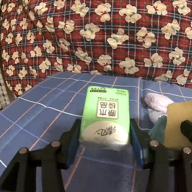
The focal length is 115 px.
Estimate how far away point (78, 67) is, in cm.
50.6
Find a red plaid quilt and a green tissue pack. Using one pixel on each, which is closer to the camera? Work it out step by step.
Red plaid quilt: at (127, 20), depth ≈ 33.7 cm
Green tissue pack: at (105, 120), depth ≈ 10.7 cm
Depths: 10.7 < 33.7
Answer: green tissue pack
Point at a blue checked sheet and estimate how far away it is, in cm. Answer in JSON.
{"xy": [37, 118], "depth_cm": 22.9}
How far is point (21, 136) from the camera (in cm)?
17.3
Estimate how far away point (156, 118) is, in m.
0.22
